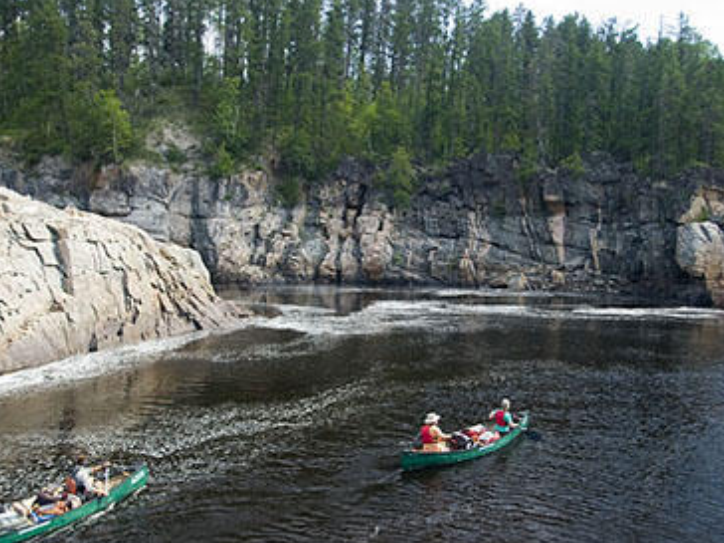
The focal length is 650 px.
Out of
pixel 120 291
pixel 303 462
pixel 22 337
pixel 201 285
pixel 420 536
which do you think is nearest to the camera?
pixel 420 536

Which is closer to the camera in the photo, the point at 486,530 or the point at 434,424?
the point at 486,530

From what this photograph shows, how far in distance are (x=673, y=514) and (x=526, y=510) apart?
4.08 metres

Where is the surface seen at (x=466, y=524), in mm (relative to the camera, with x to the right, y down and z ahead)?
(2852, 6948, 17739)

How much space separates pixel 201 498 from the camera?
18740mm

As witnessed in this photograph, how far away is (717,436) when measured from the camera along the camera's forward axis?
1016 inches

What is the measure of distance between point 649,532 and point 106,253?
115 ft

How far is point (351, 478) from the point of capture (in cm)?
2072

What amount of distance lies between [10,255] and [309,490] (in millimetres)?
24894

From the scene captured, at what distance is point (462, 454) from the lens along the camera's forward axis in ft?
73.0

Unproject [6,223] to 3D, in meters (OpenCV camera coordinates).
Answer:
(-20.19, -2.67, 36.79)

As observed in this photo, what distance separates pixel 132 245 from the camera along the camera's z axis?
4453 centimetres

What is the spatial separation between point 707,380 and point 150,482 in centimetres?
2938

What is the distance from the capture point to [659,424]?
2723 centimetres

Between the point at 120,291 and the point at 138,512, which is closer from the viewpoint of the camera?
the point at 138,512

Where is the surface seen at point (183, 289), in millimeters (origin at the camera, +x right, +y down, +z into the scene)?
(-13489, 1406, 49081)

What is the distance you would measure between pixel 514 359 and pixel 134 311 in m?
24.8

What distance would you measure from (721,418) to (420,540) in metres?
18.2

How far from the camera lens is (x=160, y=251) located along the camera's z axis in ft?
158

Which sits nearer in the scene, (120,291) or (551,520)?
(551,520)

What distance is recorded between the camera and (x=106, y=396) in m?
29.4

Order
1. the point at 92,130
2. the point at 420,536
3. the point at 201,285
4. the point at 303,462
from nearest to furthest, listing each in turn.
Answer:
the point at 420,536
the point at 303,462
the point at 201,285
the point at 92,130

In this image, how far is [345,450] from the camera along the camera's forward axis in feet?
76.3
